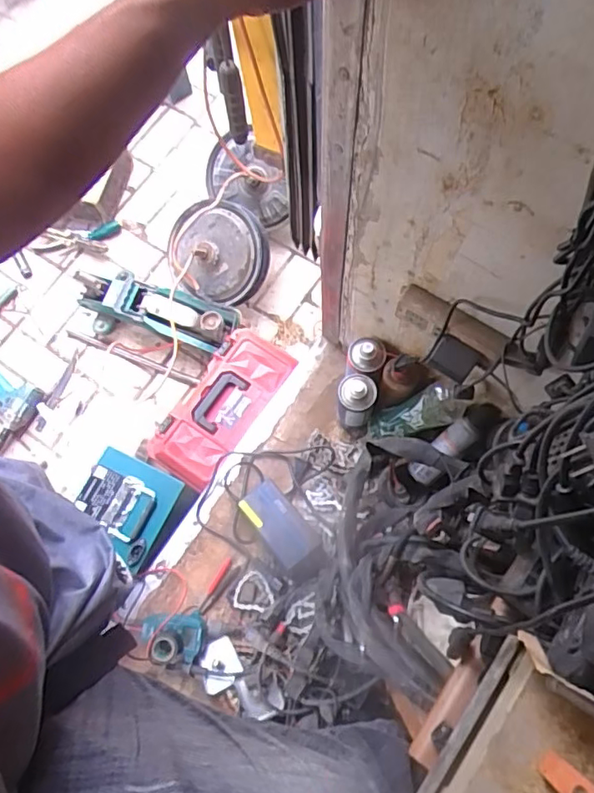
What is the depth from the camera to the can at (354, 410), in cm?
100.4
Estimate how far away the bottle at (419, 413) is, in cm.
95.8
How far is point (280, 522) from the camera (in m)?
0.970
